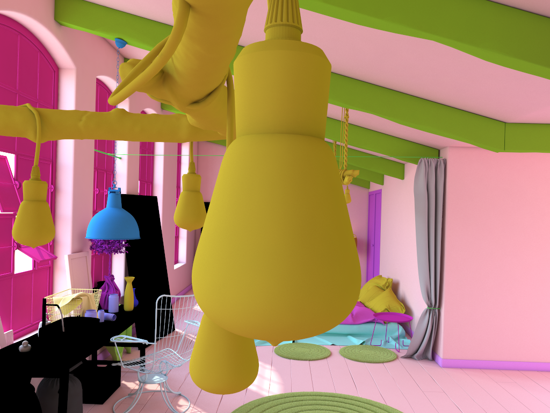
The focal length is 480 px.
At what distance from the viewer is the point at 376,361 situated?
253 inches

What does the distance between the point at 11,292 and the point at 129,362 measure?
1.31 meters

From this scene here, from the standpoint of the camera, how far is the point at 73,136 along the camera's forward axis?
129 cm

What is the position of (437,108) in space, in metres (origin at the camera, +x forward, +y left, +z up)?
(4.65, -1.59, 1.01)

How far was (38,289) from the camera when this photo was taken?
16.4 feet

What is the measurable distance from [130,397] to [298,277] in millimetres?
5402

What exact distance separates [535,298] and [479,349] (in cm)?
100

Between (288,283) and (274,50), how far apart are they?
126 millimetres

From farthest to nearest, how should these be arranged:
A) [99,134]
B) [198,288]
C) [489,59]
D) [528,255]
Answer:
[528,255] → [489,59] → [99,134] → [198,288]

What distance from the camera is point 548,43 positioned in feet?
8.61

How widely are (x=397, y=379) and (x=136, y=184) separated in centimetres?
472

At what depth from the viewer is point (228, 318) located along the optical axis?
0.83 ft

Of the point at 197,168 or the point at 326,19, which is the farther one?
the point at 197,168

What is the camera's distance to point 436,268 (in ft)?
20.9

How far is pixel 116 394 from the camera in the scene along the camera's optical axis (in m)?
5.11

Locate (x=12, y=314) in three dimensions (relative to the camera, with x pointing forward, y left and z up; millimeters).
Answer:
(4529, 2495, -977)

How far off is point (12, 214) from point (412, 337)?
5.15 metres

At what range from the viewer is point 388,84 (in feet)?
14.9

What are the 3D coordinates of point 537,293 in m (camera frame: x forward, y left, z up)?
(6.30, -3.48, -1.07)

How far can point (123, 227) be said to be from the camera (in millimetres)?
4622

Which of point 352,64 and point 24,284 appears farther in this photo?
point 24,284

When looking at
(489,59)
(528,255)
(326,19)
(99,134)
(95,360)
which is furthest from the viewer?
(528,255)

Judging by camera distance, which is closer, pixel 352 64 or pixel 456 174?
pixel 352 64
